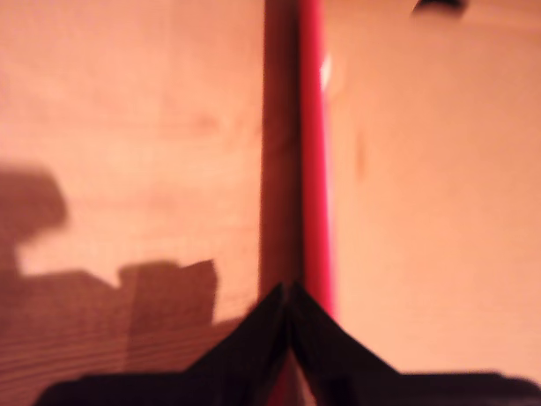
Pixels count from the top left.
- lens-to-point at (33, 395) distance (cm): 14.3
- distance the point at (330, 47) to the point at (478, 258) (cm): 18.3
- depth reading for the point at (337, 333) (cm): 9.4
